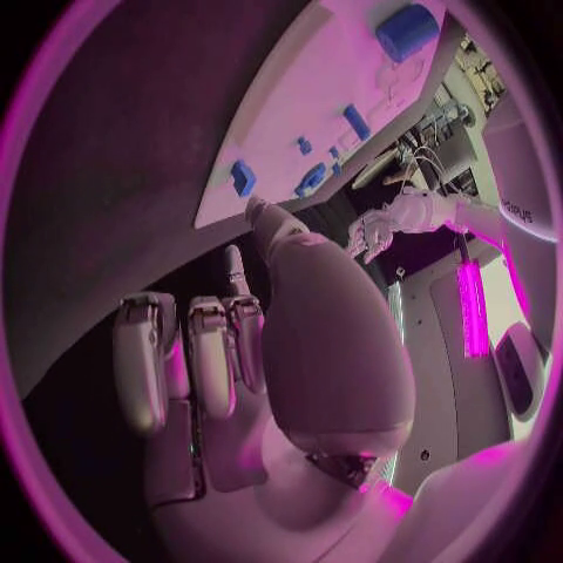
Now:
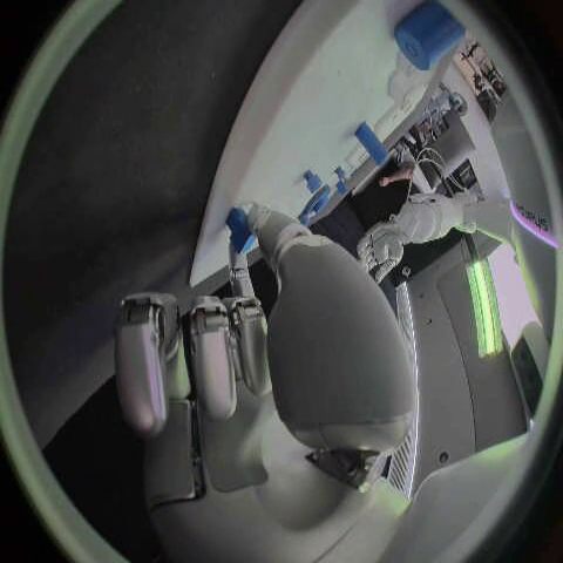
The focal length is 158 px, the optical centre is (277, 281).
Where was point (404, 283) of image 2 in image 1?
[396, 282]
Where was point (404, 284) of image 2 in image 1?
[396, 284]
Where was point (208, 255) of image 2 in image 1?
[214, 198]
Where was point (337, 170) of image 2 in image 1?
[331, 150]
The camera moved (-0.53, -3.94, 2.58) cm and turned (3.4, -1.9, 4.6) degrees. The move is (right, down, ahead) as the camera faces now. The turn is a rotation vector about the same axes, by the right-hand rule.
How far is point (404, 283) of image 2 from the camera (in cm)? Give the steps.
In image 1: (396, 282)
Lens distortion: too large to triangulate
Depth by eye ~ 245.3 cm
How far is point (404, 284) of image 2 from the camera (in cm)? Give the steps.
In image 1: (396, 284)
Lens distortion: too large to triangulate
Depth by eye ~ 241.7 cm
